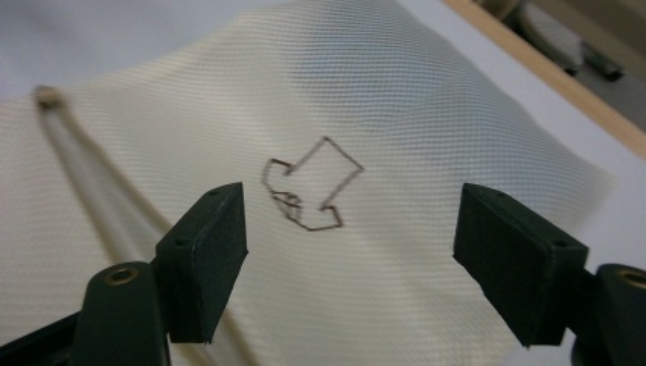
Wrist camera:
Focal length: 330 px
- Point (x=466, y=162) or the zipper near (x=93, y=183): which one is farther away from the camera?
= point (x=466, y=162)
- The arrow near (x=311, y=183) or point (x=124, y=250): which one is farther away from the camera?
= arrow near (x=311, y=183)
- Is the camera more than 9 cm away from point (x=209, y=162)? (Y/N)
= Y
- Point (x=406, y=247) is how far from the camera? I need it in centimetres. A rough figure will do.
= 20
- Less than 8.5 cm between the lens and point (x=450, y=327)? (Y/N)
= N
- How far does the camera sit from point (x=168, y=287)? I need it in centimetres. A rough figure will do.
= 7
